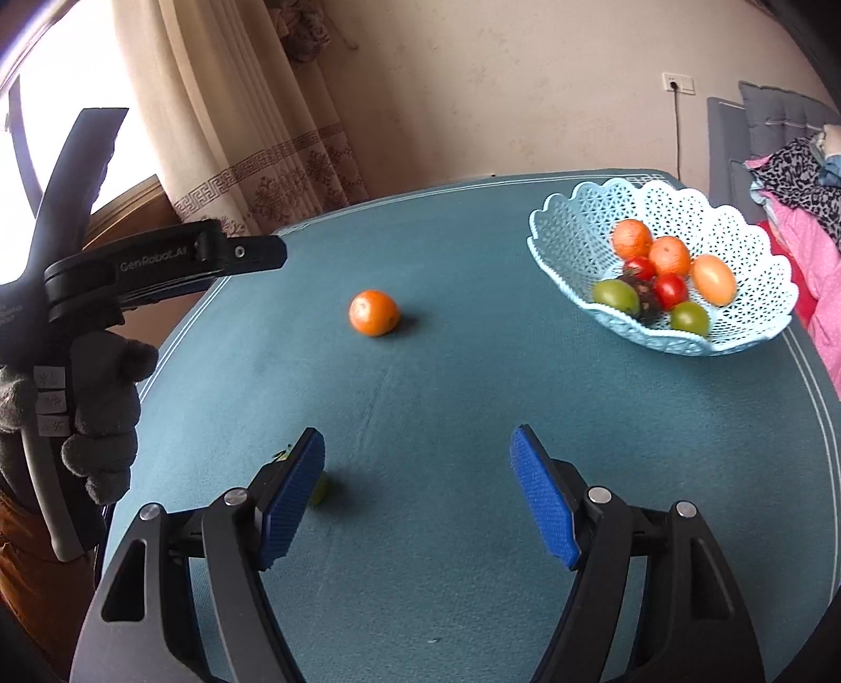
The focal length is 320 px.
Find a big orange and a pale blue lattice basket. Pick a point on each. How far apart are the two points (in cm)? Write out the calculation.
Big orange: pixel (375, 314), depth ≈ 24.7 cm
Pale blue lattice basket: pixel (571, 231), depth ≈ 24.2 cm
Offset in the image plane ≈ 18.0 cm
Depth offset = 24.7 - 24.2 = 0.5 cm
Distance = √(offset in the image plane² + depth offset²) = √(18.0² + 0.5²) = 18.0 cm
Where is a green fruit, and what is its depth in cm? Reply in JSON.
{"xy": [617, 295], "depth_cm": 15.8}
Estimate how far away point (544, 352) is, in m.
0.205
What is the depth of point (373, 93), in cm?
105.7
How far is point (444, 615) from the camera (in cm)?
11.4
